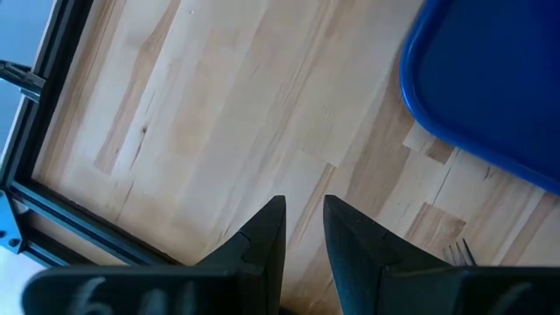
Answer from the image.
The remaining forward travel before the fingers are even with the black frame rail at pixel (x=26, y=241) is 17 centimeters.
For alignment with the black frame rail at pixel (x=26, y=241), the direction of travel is left.
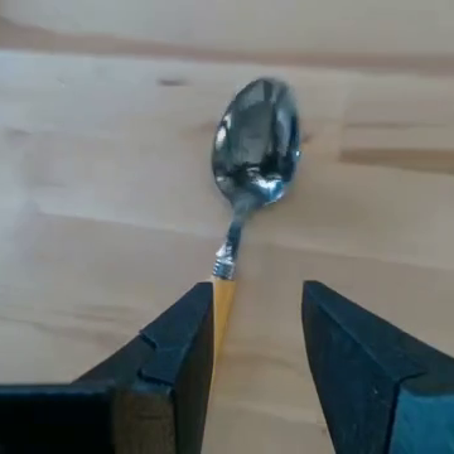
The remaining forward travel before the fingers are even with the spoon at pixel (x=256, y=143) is 11 centimeters.
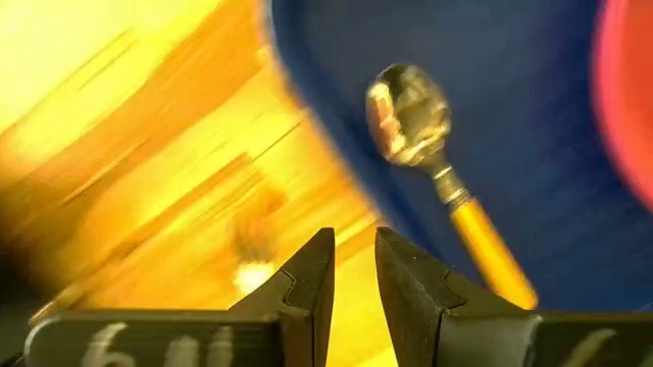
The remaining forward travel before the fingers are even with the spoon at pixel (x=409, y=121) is 10 centimeters.
